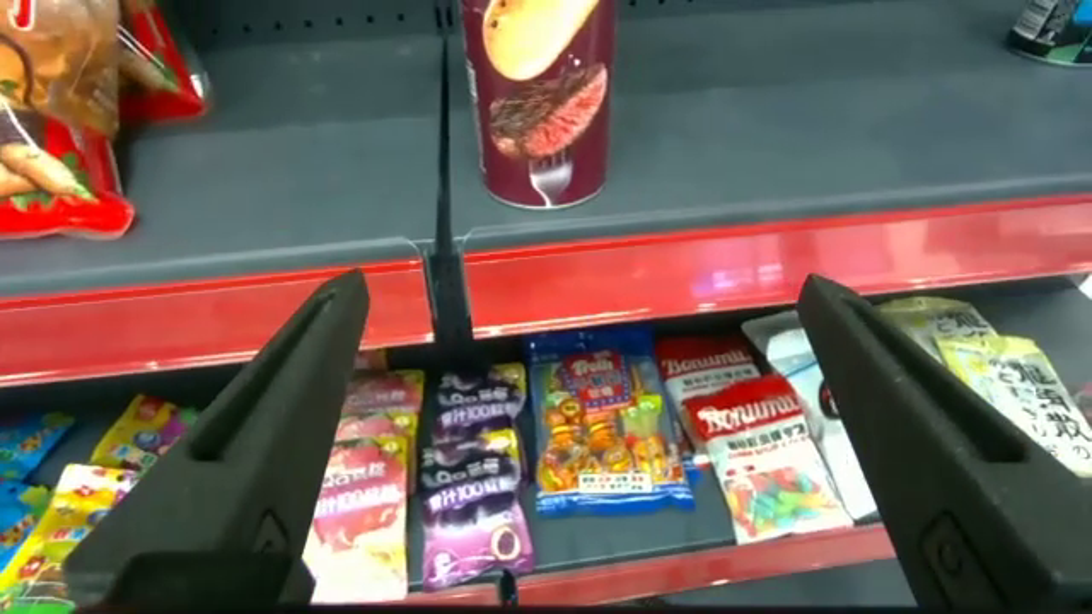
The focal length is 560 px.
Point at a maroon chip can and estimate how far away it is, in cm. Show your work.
Position in the image: (543, 103)
Endpoints: (475, 104), (609, 104)
Span in pixels = 609 - 475 = 134 px
True span ~ 5.9 cm
Distance = focal length * true span / span in pixels = 560 * 5.9 / 134 = 24.7 cm
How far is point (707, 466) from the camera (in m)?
0.60
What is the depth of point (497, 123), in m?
0.24
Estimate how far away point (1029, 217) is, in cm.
26.7
